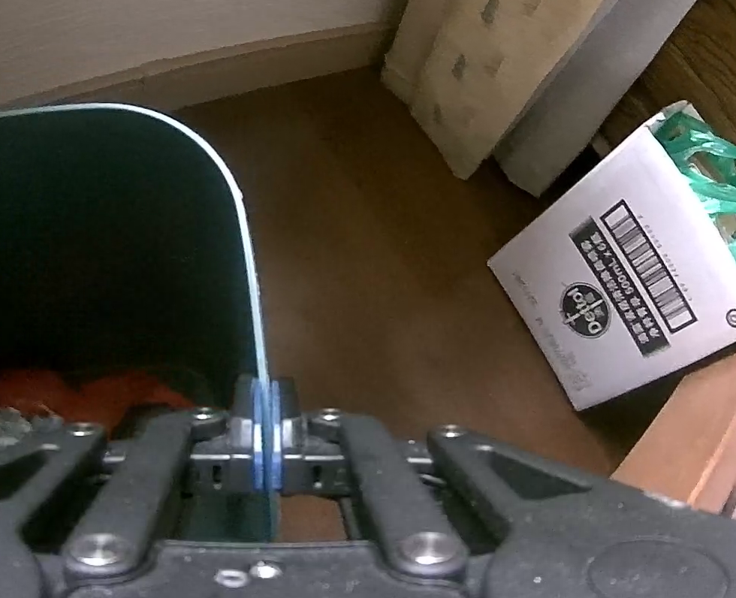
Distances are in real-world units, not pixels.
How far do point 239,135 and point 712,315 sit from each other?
509 millimetres

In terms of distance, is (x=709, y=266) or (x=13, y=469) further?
(x=709, y=266)

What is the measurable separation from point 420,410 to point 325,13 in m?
0.43

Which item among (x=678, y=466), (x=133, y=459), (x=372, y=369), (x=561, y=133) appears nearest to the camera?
(x=133, y=459)

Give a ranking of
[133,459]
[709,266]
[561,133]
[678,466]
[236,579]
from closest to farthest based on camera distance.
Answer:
[236,579]
[133,459]
[678,466]
[709,266]
[561,133]

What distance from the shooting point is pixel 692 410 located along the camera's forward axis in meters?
0.40

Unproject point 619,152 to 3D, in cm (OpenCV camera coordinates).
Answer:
(23.2, -12.4, 44.7)

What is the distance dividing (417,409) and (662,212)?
289 mm

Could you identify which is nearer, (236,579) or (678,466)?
(236,579)

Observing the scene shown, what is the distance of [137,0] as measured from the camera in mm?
380

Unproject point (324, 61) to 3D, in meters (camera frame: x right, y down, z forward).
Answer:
(-0.046, -0.285, 0.617)

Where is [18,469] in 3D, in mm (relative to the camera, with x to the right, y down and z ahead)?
(-48, 26, 64)

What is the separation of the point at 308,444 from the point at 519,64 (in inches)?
19.83

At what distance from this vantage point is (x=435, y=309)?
1.872 ft

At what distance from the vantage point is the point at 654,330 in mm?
481

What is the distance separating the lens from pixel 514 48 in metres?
0.49

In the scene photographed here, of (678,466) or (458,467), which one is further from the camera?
(678,466)

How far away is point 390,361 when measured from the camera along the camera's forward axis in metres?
0.53

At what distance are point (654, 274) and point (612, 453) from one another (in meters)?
0.25

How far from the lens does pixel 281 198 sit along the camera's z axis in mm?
549

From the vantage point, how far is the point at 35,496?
0.06 meters

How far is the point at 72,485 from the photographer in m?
0.07

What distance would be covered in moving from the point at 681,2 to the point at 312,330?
0.50 m
